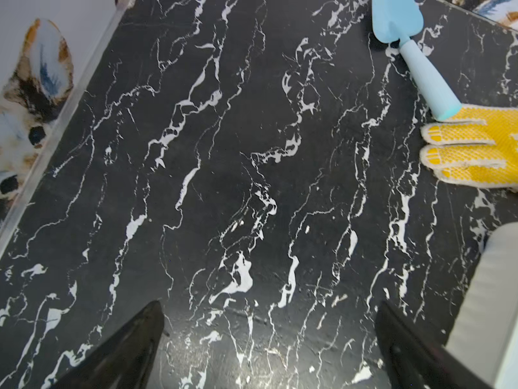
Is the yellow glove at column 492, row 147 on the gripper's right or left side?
Right, I think.
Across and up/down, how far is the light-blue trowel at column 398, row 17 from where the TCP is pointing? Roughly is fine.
Roughly 6 in right and 6 in up.
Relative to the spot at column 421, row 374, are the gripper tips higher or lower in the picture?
The gripper tips are higher in the picture.
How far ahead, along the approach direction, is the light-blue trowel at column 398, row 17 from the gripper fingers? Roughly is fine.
11 in in the pointing direction.
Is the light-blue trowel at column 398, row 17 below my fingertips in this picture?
No.
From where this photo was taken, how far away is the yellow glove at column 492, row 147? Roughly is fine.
About 10 in.
